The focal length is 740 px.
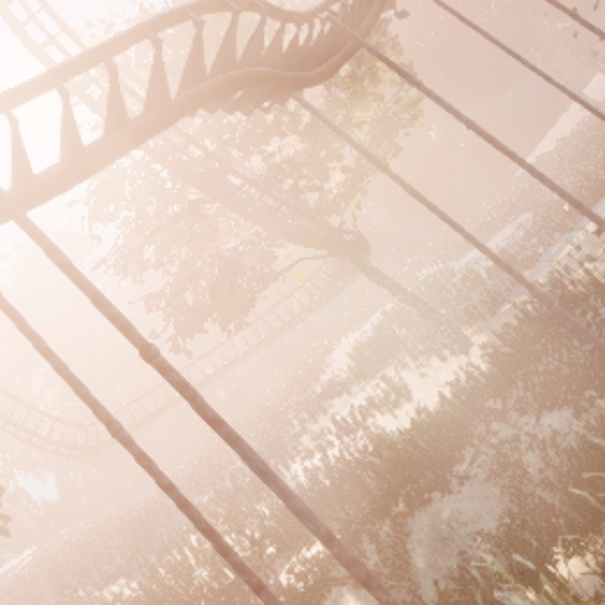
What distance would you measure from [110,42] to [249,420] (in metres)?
44.1

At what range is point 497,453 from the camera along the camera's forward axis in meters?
17.3

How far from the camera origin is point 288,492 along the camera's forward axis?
8.04 metres

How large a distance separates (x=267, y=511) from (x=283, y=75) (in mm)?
20432

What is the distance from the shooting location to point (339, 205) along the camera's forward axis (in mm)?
35105

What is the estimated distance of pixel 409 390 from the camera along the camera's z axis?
30423 millimetres

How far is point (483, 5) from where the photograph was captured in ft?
207

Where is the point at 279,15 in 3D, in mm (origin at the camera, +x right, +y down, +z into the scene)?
(-467, -5594, 13823)

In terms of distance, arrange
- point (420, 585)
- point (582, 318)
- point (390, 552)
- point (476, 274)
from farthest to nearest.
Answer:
1. point (476, 274)
2. point (582, 318)
3. point (390, 552)
4. point (420, 585)

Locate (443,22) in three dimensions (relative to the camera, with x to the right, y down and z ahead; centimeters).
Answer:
(1243, -2562, 6703)

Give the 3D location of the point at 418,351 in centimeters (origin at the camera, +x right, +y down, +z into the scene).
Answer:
(463, 178, 3355)

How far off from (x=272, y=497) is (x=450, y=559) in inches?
529

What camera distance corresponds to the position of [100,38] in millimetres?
32542

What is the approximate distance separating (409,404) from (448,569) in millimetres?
14006

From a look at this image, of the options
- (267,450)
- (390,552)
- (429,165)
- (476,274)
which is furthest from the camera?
(429,165)

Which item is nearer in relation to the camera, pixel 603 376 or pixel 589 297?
pixel 603 376

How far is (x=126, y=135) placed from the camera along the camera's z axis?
10.6 metres

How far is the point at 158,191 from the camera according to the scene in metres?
29.2

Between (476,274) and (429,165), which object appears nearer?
(476,274)

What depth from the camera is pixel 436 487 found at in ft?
57.5

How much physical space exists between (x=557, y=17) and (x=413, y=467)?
59.2 meters

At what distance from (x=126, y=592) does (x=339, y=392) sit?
554 inches

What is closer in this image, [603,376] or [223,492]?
[603,376]
